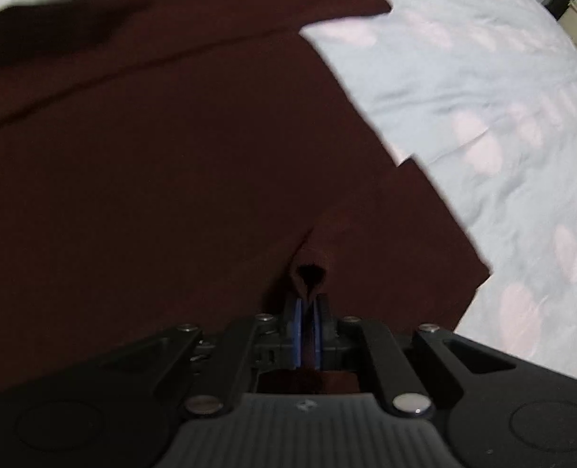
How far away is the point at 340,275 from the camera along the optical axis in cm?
18.3

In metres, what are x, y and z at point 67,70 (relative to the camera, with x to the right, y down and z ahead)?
(-0.154, -0.109, 0.189)

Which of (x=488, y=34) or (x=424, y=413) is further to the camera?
(x=488, y=34)

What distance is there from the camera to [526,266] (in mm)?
282

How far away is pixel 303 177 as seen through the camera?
0.732ft

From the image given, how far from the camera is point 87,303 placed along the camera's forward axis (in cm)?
15.8

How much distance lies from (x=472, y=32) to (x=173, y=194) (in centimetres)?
50.8

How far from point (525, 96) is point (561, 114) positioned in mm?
133

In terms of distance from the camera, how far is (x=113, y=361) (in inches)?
2.76

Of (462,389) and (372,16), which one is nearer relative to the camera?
(462,389)

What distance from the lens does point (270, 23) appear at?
0.858 feet

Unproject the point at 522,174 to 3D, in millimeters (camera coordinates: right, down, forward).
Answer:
(262, -65, 331)

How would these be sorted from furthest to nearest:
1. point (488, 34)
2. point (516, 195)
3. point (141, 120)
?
1. point (488, 34)
2. point (516, 195)
3. point (141, 120)

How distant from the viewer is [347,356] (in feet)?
0.31

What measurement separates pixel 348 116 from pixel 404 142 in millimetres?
57

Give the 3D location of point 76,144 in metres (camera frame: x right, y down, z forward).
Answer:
(-0.128, -0.052, 0.180)

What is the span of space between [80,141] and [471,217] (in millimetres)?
300

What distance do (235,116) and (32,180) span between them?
0.446 feet

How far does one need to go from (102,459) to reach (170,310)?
134mm

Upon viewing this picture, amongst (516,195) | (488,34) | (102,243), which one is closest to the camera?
(102,243)

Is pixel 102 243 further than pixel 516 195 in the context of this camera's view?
No

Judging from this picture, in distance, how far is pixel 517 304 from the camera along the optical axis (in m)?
0.26

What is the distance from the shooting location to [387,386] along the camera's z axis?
0.06 metres
